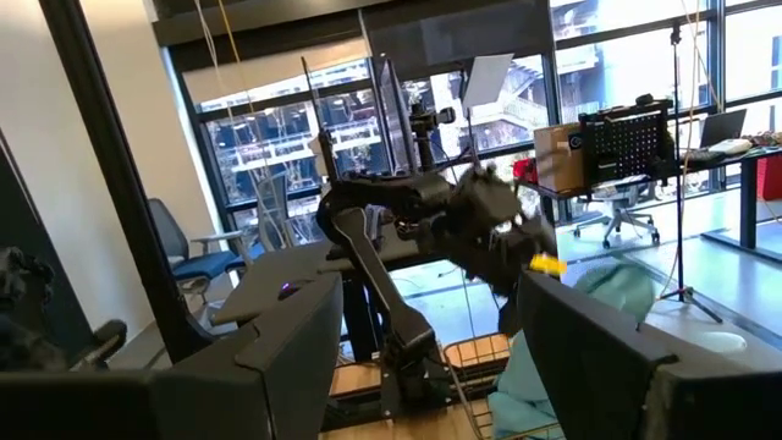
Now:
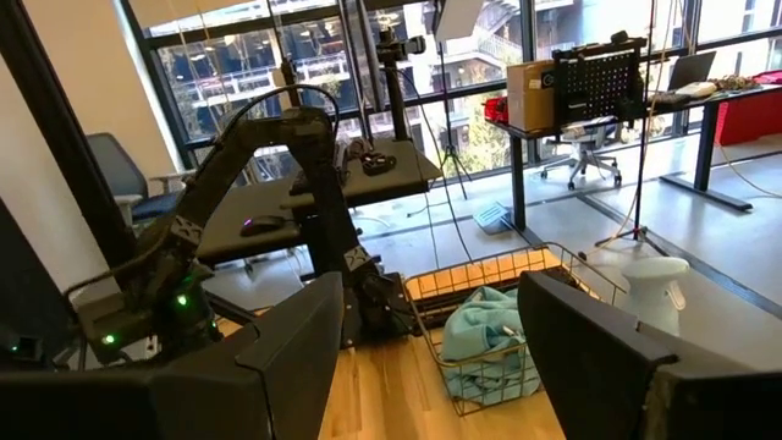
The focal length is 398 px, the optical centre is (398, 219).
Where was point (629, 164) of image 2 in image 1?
[667, 221]
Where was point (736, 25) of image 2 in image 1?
[764, 81]
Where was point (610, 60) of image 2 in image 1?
[637, 121]
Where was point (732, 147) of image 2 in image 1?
[776, 201]
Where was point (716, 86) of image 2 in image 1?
[751, 142]
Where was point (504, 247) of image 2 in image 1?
hidden
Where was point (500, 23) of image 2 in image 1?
[523, 87]
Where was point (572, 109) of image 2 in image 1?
[602, 169]
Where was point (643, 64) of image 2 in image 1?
[671, 123]
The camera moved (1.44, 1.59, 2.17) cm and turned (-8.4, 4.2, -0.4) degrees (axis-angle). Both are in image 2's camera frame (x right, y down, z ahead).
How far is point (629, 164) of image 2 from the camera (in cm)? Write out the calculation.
Match in image 1: (667, 221)
Lens distortion: small
Corrected for the turn = (667, 221) rotated by (8.4, -4.2, 0.4) degrees = (629, 165)
Shift in y = 165 - 164 = 1 px, too small to triangulate
Estimated depth ~ 354.4 cm
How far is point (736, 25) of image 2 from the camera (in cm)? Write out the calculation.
Match in image 1: (764, 81)
Lens distortion: small
Corrected for the turn = (764, 81) rotated by (8.4, -4.2, 0.4) degrees = (735, 26)
Shift in x = 735 - 736 = -1 px, too small to triangulate
Estimated depth ~ 352.6 cm
